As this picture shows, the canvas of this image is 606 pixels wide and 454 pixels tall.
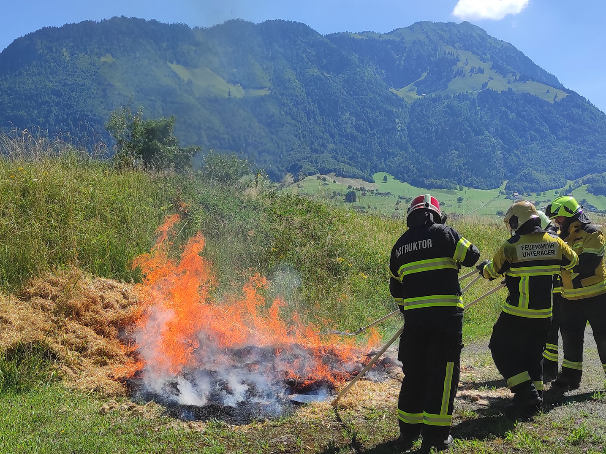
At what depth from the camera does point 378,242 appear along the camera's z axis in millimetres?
14419

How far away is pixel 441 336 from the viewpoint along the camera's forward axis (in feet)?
14.0

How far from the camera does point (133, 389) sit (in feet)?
19.5

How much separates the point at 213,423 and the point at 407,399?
2233mm

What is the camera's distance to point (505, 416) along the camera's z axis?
4.91 m

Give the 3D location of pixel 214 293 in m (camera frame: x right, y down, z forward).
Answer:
(-1.82, 1.38, 9.23)

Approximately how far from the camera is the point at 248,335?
7.75 meters

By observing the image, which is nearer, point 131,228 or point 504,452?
point 504,452

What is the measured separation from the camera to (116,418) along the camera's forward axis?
512 cm

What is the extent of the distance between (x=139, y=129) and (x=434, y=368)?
57.7ft

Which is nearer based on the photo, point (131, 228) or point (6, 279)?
point (6, 279)

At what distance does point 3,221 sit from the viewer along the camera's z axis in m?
7.71

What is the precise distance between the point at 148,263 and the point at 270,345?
10.1 feet

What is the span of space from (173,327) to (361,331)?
3016 mm

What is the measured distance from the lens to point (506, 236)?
59.8ft

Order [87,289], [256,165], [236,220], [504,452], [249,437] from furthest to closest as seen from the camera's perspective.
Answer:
1. [256,165]
2. [236,220]
3. [87,289]
4. [249,437]
5. [504,452]

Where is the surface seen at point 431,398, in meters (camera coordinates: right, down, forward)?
(1.23, 1.64, 4.25)

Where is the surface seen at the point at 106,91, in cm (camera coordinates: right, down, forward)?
(-2621, -1805, 5997)

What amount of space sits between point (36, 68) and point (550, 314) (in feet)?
293

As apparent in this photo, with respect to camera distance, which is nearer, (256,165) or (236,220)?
(236,220)

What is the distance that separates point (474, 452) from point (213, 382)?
3.50m

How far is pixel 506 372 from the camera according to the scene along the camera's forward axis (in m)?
5.06

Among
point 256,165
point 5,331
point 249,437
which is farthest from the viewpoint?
point 256,165
